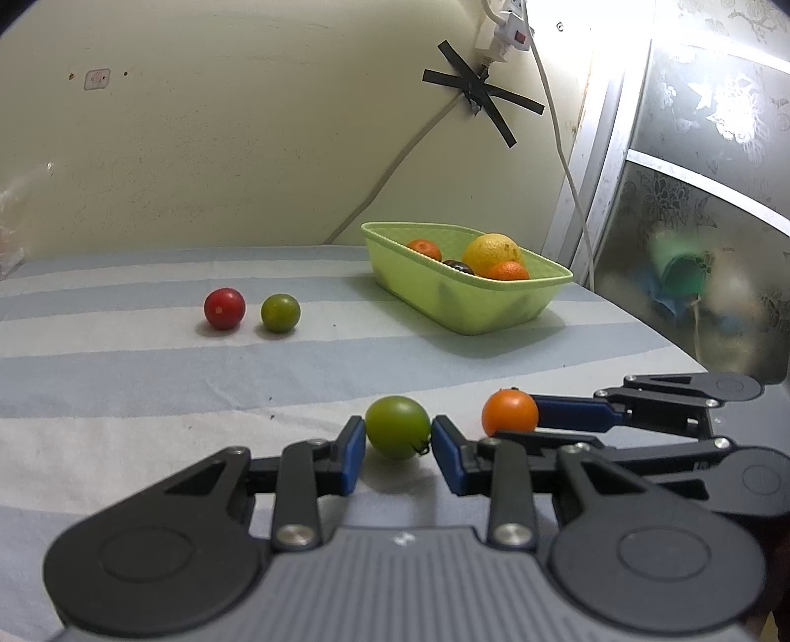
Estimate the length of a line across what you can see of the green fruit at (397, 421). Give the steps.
Physical span ≈ 2.9 cm
Edges: (397, 396), (397, 459)
Span in the image = 459 - 396 = 63 px
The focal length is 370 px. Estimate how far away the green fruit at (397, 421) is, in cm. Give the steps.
Depth = focal length × physical span / span in the image = 370 × 2.9 / 63 = 17.0 cm
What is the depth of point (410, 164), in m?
0.48
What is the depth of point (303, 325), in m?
0.27
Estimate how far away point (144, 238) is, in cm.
36.0
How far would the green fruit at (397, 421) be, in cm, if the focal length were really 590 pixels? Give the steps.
Depth = focal length × physical span / span in the image = 590 × 2.9 / 63 = 27.2 cm
